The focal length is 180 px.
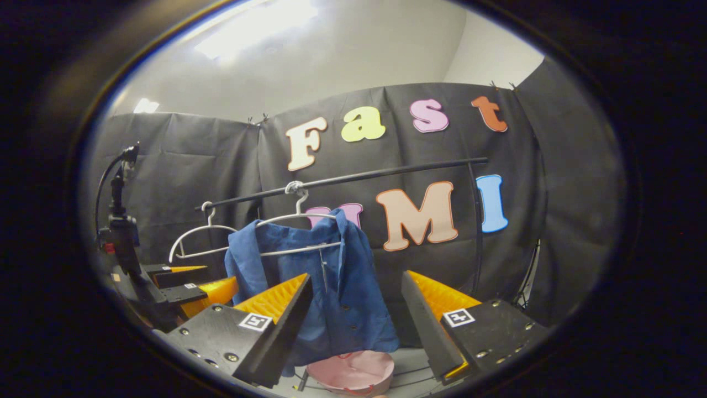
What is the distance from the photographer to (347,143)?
86.9cm

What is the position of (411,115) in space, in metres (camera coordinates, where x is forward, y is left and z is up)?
(0.782, -0.292, 0.520)

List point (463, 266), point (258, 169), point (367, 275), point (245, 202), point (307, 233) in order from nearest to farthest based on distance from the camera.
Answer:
point (307, 233) → point (367, 275) → point (463, 266) → point (245, 202) → point (258, 169)

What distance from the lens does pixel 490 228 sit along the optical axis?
2.071 feet

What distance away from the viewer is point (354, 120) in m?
0.87

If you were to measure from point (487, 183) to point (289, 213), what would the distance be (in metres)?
1.03

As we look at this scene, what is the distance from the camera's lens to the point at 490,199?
2.097ft

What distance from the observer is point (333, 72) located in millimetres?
894

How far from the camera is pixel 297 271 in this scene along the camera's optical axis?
382 millimetres

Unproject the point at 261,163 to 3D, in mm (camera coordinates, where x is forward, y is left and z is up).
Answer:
(1014, 611, 297)

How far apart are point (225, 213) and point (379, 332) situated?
93.0 cm

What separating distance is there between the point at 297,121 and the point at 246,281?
3.443ft

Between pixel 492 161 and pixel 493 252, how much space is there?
49.9cm

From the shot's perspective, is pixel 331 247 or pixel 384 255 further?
pixel 384 255

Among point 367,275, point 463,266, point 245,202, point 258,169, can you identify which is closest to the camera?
point 367,275

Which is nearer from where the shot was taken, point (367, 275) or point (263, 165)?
point (367, 275)

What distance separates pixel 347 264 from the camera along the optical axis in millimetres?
462

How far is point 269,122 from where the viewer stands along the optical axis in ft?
3.46

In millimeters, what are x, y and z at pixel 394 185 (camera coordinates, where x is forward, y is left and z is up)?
(788, -178, 93)

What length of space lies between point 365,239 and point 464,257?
524 mm

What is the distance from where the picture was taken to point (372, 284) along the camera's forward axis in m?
0.47

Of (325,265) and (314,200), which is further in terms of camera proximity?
(314,200)

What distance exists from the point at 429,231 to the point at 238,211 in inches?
38.90
